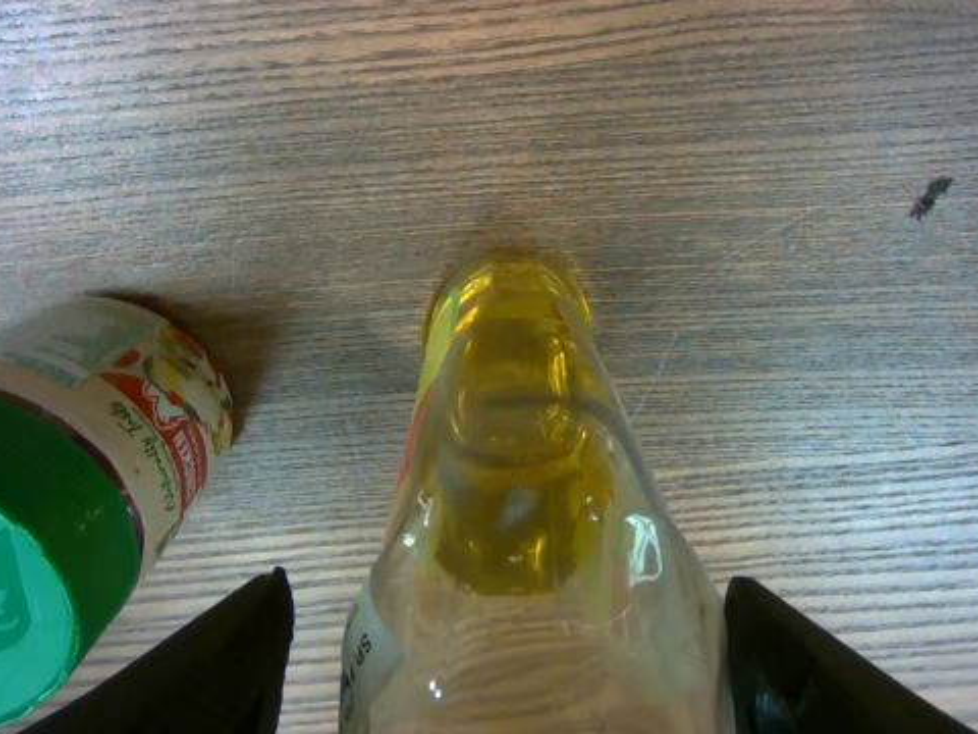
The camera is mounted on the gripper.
What is the lateral distance, with direction, from the gripper tips to the jar? [inches] -> About 3.4 in to the left, I think.
If the hand keeps moving straight where it points, how far until the fingertips are level with the jar? [inches] -> 1.3 in forward.
